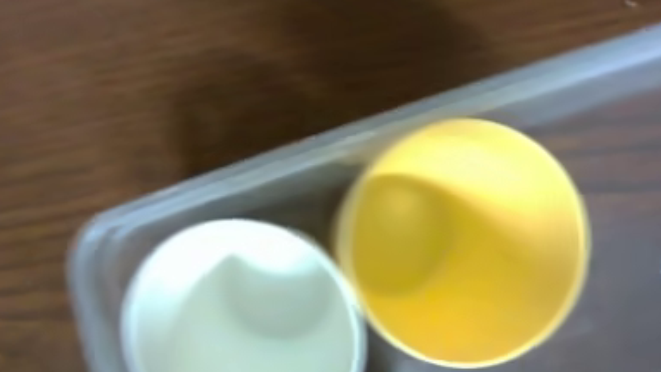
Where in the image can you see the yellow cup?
(463, 241)

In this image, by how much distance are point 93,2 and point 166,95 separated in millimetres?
55

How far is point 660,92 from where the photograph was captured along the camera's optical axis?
25.4cm

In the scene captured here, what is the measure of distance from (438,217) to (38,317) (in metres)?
0.201

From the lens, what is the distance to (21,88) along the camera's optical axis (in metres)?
0.269

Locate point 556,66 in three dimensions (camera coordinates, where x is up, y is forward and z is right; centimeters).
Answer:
(5.3, 25.7, 10.1)

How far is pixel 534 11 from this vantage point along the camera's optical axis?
0.844ft

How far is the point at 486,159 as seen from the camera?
0.185m

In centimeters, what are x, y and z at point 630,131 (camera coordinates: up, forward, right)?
(2.4, 25.5, 13.5)

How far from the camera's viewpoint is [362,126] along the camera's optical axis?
26.1 centimetres

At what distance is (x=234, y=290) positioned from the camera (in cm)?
25.0

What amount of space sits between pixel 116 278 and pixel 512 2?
22.5cm

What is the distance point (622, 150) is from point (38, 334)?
292mm

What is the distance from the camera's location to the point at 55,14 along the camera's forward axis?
268 mm

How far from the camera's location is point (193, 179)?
0.265 m
